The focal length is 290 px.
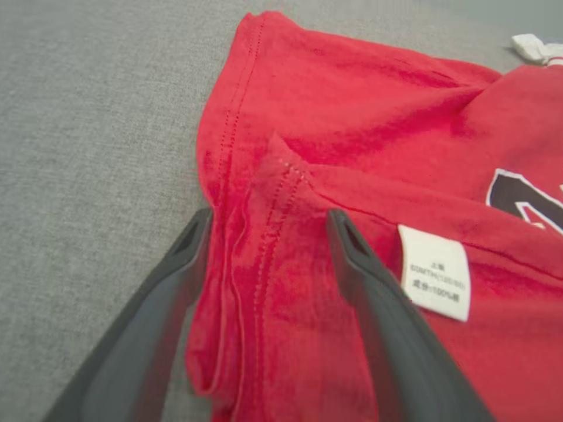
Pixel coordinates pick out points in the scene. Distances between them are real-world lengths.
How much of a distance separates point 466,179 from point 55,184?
0.630 ft

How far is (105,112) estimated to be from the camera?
13.3 centimetres

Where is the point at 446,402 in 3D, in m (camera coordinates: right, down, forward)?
(0.030, 0.035, 0.053)

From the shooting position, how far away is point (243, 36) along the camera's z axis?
0.177m

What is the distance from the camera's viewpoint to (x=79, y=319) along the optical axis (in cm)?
9.3

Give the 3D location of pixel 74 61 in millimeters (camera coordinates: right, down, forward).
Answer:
(-118, -86, 149)

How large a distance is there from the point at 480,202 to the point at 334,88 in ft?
0.323

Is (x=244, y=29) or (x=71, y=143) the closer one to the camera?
(x=71, y=143)

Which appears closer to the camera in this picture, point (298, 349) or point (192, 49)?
point (298, 349)

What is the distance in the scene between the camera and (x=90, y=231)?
0.106 metres

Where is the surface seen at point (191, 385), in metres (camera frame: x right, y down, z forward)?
(-0.030, 0.058, 0.093)

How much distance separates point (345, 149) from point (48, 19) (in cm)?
21.2

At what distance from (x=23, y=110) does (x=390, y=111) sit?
18.9cm

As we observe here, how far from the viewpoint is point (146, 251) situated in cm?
10.7

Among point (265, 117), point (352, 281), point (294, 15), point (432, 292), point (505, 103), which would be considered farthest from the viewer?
point (294, 15)

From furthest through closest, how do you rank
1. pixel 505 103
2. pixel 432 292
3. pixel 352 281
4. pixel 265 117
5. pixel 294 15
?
pixel 294 15 → pixel 505 103 → pixel 265 117 → pixel 432 292 → pixel 352 281

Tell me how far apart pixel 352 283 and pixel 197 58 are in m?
0.160

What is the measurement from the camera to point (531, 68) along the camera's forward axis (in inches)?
7.54

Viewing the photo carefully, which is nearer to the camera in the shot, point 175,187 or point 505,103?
point 175,187

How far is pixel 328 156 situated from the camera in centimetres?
14.2

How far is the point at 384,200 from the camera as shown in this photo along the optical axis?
4.91 inches

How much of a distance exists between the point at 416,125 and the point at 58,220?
18.0 cm

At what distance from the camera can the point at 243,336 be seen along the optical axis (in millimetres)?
97
